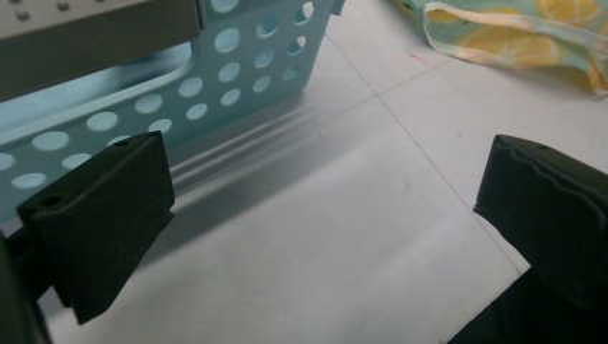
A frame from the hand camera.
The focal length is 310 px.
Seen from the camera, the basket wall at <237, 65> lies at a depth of 4 inches.
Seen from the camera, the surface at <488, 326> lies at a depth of 5 inches.
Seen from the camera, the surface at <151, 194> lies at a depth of 3 inches.
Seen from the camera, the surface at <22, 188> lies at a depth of 4 inches.
